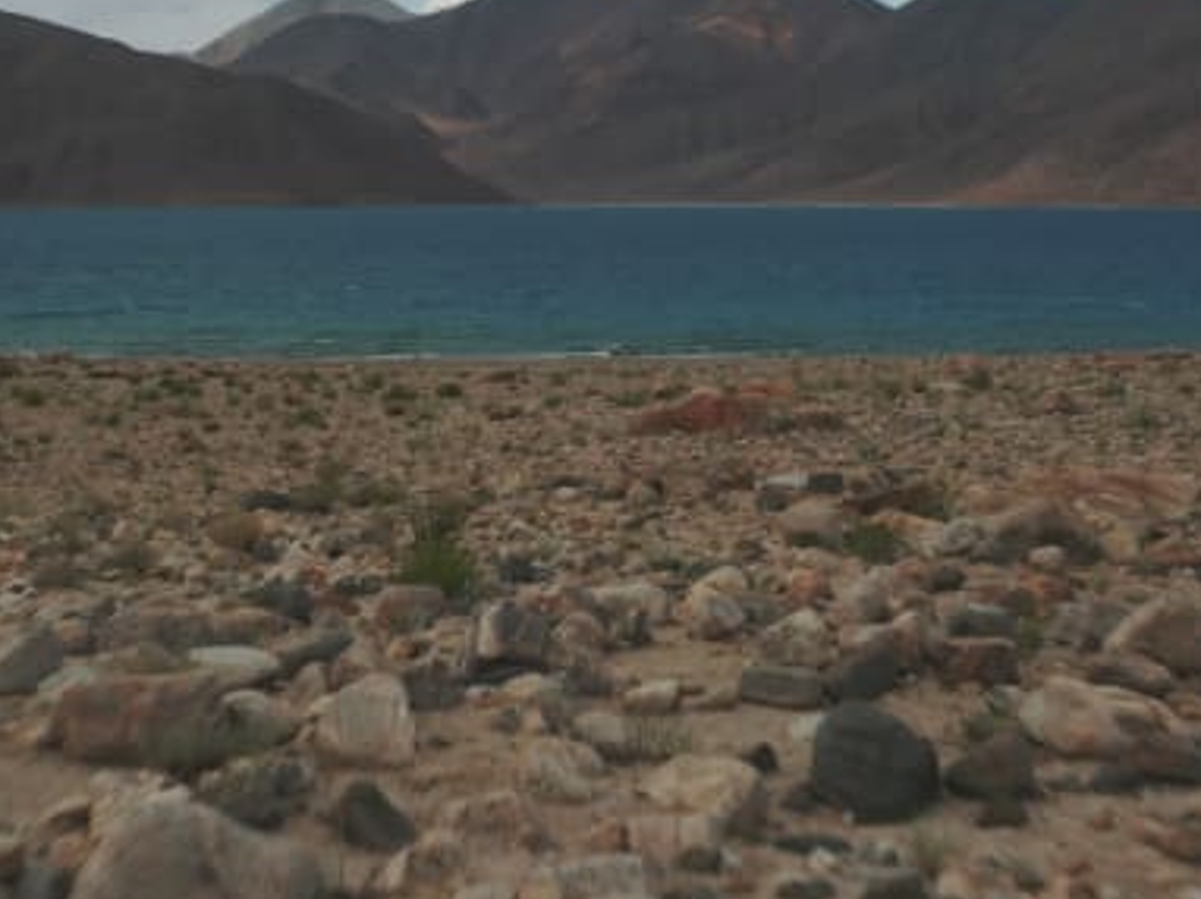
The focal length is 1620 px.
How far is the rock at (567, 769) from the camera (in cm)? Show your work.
Edges: (518, 759), (606, 780)
Physical span ≈ 32.9 cm
Span in the image = √((606 − 518)² + (780 − 759)²) = 90 px
Depth = focal length × physical span ÷ span in the image = 1620 × 32.9 ÷ 90 = 592.2 cm
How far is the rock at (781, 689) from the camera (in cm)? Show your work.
Edges: (737, 683), (825, 691)
Physical span ≈ 37.9 cm
Span in the image = √((825 − 737)² + (691 − 683)²) = 88 px
Depth = focal length × physical span ÷ span in the image = 1620 × 37.9 ÷ 88 = 697.7 cm
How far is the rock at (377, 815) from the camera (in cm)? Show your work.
Edges: (340, 786), (400, 850)
Physical span ≈ 28.8 cm
Span in the image = √((400 − 340)² + (850 − 786)²) = 88 px
Depth = focal length × physical span ÷ span in the image = 1620 × 28.8 ÷ 88 = 530.2 cm
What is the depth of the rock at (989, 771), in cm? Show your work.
Edges: (943, 767), (1035, 767)
Physical span ≈ 33.7 cm
Span in the image = 1035 − 943 = 92 px
Depth = focal length × physical span ÷ span in the image = 1620 × 33.7 ÷ 92 = 593.4 cm
